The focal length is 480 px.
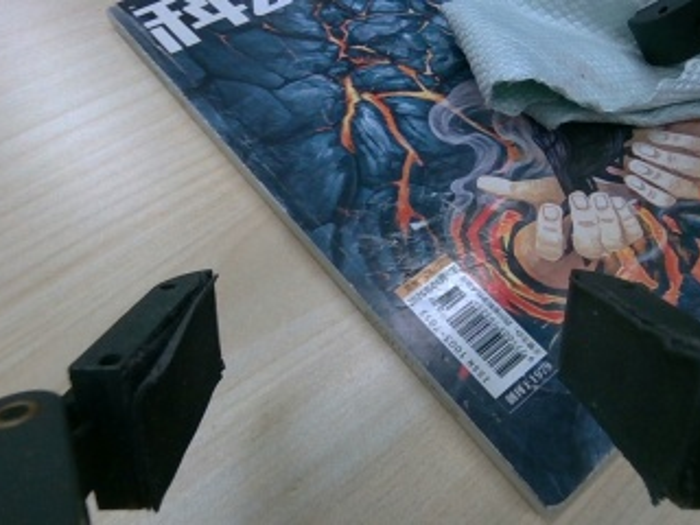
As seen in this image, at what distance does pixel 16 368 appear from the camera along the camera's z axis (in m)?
0.14

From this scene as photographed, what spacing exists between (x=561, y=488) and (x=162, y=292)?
9.8 centimetres

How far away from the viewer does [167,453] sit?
7.3 cm

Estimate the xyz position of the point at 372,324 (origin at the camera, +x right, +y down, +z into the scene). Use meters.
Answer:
(0.007, 0.018, 0.140)

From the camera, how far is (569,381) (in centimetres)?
9.2

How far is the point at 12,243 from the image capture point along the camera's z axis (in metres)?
0.16

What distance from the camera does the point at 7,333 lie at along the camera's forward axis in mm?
142

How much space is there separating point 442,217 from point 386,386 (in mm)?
55

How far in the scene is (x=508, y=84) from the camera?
0.17m

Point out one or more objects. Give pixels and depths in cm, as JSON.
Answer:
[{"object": "white barcode label", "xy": [477, 335], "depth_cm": 12.8}]

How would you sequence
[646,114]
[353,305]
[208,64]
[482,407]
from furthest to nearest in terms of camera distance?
[208,64]
[646,114]
[353,305]
[482,407]

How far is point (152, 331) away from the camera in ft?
0.24

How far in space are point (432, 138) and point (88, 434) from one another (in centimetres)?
13.9

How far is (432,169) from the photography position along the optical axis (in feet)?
0.53

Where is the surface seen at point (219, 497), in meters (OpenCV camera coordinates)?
(-0.032, 0.058, 0.117)

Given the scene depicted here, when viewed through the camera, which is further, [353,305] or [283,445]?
[353,305]

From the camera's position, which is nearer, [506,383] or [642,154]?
[506,383]
